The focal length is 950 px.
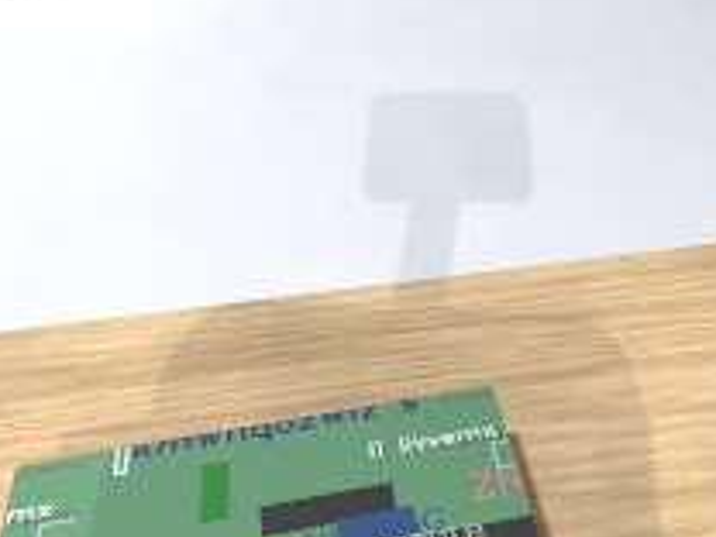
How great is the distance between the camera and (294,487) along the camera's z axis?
277 millimetres

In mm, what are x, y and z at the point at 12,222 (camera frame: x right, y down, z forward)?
(-150, -22, 444)

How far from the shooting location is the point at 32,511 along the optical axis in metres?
0.281

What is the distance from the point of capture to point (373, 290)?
14.99 inches

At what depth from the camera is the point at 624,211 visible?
408mm

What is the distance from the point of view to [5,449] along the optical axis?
13.26 inches

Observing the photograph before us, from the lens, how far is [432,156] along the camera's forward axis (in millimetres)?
456

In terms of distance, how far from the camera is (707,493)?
0.950 ft

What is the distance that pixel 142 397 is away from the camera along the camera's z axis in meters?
0.349

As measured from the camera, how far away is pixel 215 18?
60.2cm
